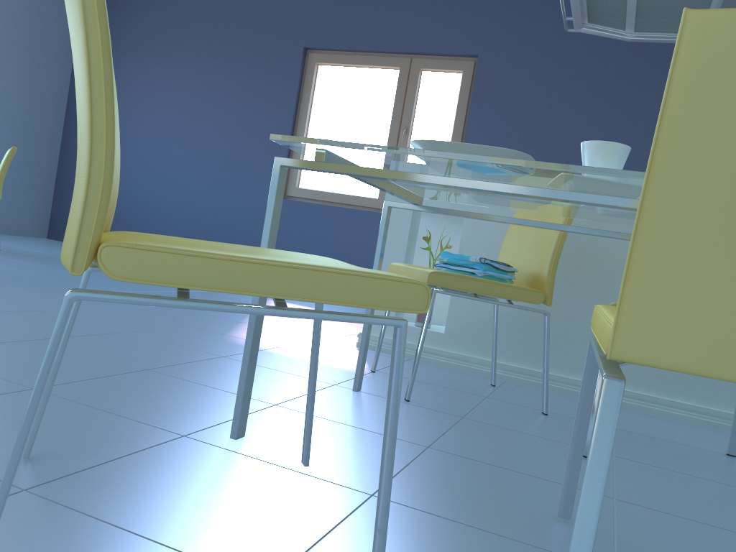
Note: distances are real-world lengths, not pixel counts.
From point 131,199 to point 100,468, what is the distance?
528 centimetres

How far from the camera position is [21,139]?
5.80 m

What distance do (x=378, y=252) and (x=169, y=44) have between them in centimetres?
480

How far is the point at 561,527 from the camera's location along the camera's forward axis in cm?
107

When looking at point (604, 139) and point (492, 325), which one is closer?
point (492, 325)

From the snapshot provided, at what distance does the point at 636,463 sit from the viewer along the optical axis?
61.3 inches

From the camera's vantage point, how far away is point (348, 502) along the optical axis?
1.03 metres

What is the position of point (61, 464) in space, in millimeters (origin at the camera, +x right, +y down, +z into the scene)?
(-475, 293, 988)

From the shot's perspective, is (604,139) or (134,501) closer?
(134,501)

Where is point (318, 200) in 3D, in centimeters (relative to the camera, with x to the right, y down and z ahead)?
(-41, -62, 524)

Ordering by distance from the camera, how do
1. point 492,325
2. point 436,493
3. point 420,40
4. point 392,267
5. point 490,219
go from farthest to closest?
1. point 420,40
2. point 492,325
3. point 392,267
4. point 490,219
5. point 436,493

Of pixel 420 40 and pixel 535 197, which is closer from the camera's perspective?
pixel 535 197

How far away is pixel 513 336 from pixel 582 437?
4.54ft

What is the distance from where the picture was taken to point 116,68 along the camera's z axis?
5.97 m

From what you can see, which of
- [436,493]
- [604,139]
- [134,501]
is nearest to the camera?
[134,501]

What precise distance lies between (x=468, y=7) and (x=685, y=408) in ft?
11.8

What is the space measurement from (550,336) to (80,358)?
1.62 metres

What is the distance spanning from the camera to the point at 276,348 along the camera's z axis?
7.56 feet

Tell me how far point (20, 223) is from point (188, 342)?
4.66 m

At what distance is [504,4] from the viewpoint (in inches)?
185

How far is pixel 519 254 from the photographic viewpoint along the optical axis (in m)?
2.13

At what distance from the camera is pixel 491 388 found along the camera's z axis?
88.0 inches

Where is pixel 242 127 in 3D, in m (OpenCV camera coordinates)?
(-1.08, -1.27, 5.47)
